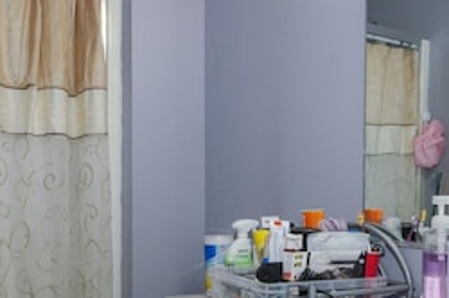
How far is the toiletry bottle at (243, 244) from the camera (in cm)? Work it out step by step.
Edge pixels: (243, 219), (238, 271)
Actual span ≈ 13.6 cm
Span in the image = √((243 - 238)² + (271 - 219)²) = 52 px
Focal length ≈ 490 px
Depth = focal length · actual span / span in the image = 490 · 13.6 / 52 = 128.2 cm
